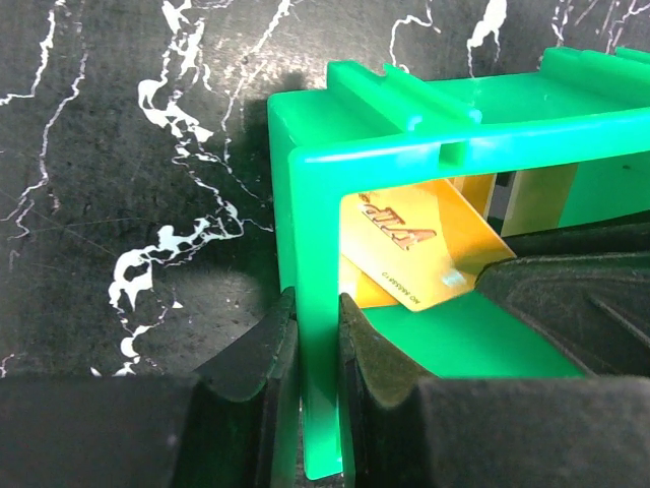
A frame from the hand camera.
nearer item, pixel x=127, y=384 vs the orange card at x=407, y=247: Pixel x=127, y=384
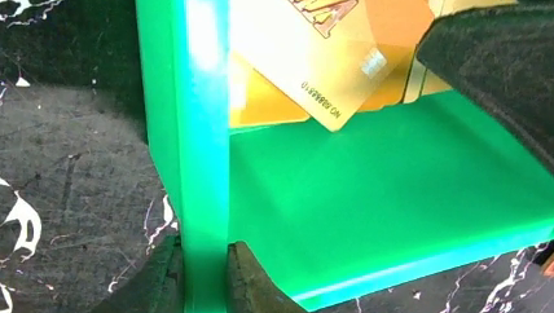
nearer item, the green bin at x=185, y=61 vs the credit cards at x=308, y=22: The green bin
